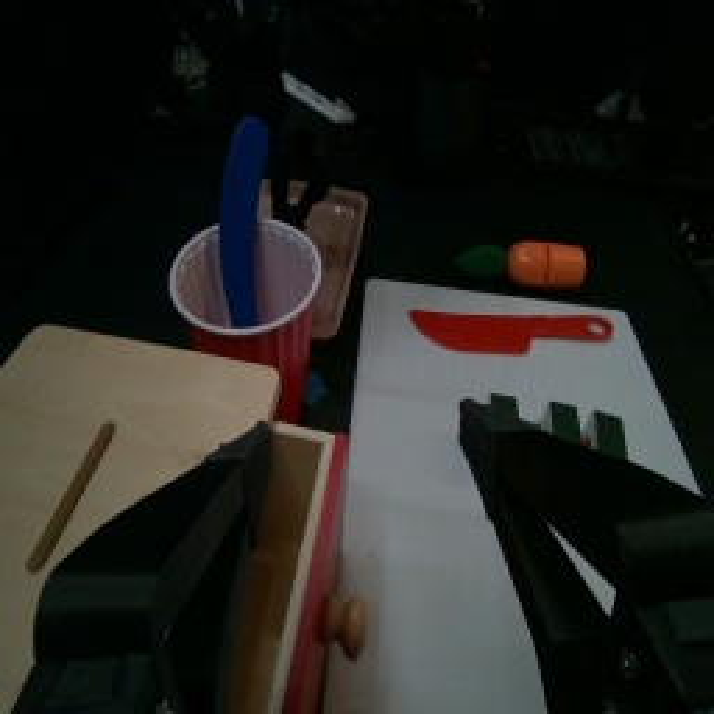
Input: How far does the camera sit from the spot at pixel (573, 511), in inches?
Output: roughly 3 in
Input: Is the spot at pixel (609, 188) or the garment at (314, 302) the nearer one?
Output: I can't spot any garment.
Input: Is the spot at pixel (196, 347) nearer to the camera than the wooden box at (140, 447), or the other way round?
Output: the wooden box at (140, 447)
